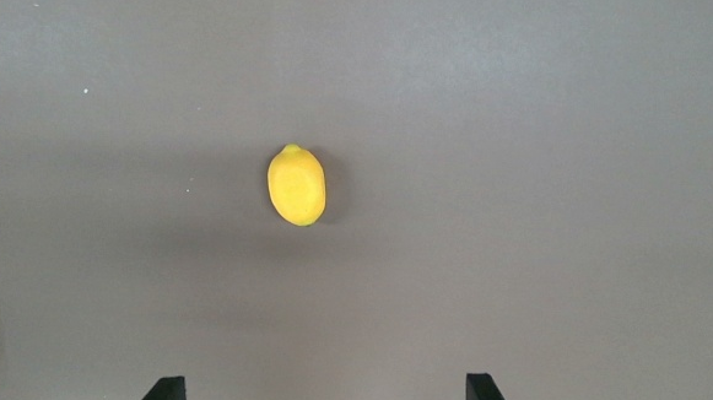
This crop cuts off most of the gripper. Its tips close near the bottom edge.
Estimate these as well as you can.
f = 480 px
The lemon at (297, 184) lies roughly 35cm from the fingertips.
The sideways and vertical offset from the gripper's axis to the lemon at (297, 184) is 5cm left and 5cm up.
